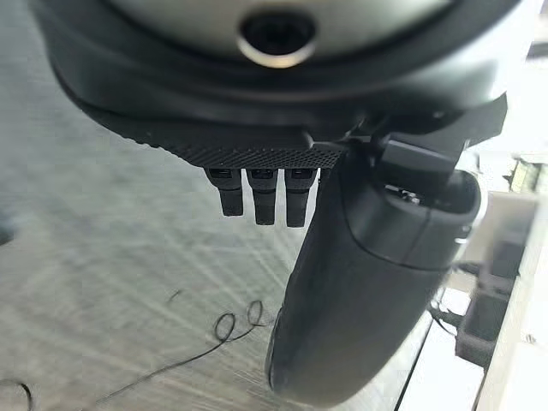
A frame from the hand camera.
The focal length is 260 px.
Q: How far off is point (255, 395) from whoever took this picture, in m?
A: The camera is 0.963 m from point (255, 395).
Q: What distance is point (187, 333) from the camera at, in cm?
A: About 69.7 cm from the camera.
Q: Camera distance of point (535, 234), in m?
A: Looks like 1.039 m.
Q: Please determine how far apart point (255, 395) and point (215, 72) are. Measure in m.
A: Close to 1.154 m.
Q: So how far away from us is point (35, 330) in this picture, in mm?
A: Approximately 475 mm.
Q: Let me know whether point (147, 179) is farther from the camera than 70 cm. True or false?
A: False
